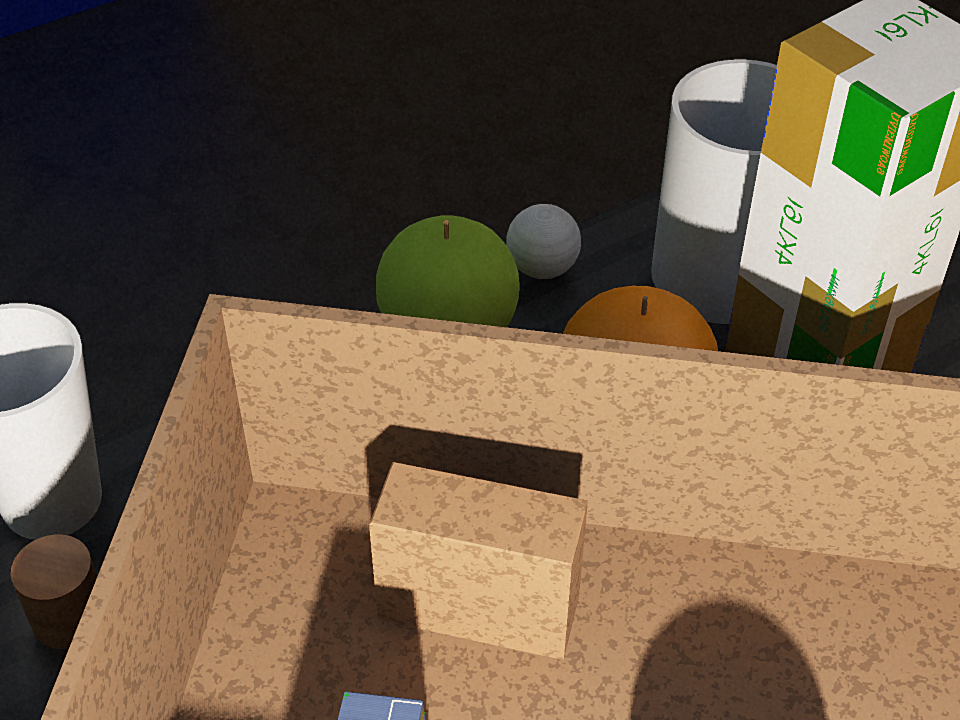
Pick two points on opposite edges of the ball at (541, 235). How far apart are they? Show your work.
Real size ≈ 3.9 cm
Endpoints: (528, 207), (560, 274)
Apparent size = √((560 − 528)² + (274 − 207)²) = 74 px
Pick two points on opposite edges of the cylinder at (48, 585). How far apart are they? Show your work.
Real size ≈ 4.1 cm
Endpoints: (32, 627), (68, 536)
Apparent size = √((68 − 32)² + (627 − 536)²) = 98 px
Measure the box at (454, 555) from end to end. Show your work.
Real size ≈ 8.6 cm
Endpoints: (371, 539), (579, 580)
Apparent size = √((579 − 371)² + (580 − 539)²) = 212 px
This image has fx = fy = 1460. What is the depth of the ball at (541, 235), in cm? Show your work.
Depth = focal length × real size ÷ apparent size = 1460 × 3.9 ÷ 74 = 76.9 cm
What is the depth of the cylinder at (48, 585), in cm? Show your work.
Depth = focal length × real size ÷ apparent size = 1460 × 4.1 ÷ 98 = 61.1 cm
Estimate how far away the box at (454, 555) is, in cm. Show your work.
Depth = focal length × real size ÷ apparent size = 1460 × 8.6 ÷ 212 = 59.2 cm
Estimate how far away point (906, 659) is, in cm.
62.5
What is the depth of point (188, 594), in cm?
60.3
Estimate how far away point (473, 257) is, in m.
0.705
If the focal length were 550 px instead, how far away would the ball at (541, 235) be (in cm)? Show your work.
Depth = focal length × real size ÷ apparent size = 550 × 3.9 ÷ 74 = 29.0 cm
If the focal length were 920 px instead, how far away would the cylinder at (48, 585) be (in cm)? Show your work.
Depth = focal length × real size ÷ apparent size = 920 × 4.1 ÷ 98 = 38.5 cm
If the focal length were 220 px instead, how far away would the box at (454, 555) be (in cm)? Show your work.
Depth = focal length × real size ÷ apparent size = 220 × 8.6 ÷ 212 = 8.9 cm
